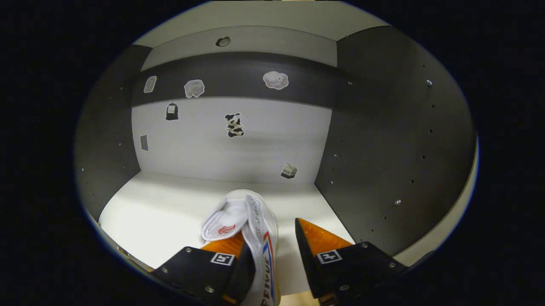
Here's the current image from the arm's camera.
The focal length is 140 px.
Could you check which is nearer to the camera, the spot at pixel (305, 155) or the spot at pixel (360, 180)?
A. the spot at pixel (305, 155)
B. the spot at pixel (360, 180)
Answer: B
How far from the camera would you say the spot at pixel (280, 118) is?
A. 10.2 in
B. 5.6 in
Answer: A
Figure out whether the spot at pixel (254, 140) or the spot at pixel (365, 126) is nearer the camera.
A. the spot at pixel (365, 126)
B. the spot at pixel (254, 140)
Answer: A
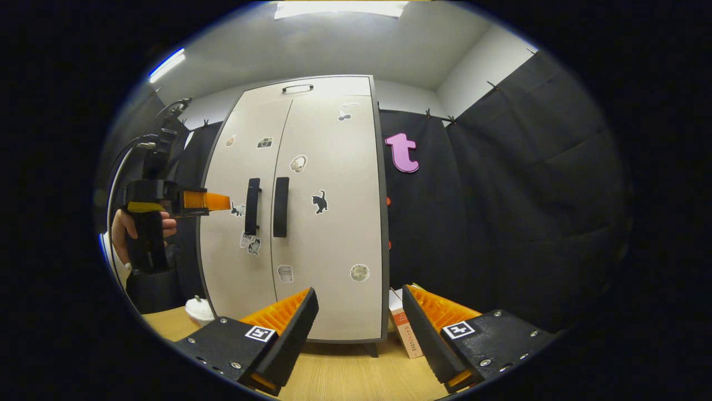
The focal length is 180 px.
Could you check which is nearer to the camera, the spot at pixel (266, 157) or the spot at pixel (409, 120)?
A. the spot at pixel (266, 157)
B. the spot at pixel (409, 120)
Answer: A
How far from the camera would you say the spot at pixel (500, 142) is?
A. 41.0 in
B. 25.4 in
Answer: B
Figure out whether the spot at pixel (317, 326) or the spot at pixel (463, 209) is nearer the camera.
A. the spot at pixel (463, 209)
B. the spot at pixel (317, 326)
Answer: B
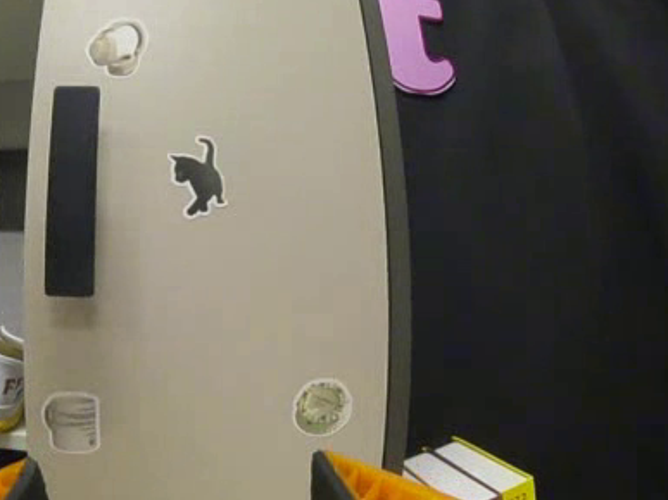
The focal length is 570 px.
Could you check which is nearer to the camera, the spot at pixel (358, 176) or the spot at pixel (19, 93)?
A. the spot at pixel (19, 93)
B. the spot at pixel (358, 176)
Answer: B
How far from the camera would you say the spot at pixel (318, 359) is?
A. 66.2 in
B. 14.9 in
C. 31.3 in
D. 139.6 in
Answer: B
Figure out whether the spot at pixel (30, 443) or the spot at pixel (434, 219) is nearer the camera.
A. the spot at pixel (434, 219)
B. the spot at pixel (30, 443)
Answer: B
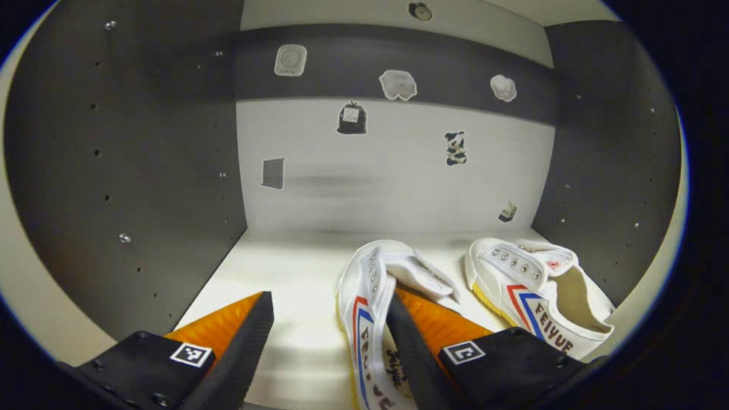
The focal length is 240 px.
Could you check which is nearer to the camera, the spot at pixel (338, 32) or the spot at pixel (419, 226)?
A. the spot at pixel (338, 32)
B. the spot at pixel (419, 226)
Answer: A
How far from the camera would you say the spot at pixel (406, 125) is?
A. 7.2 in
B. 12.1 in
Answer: B
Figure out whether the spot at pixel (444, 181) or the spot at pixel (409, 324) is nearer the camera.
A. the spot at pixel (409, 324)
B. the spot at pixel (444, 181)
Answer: A
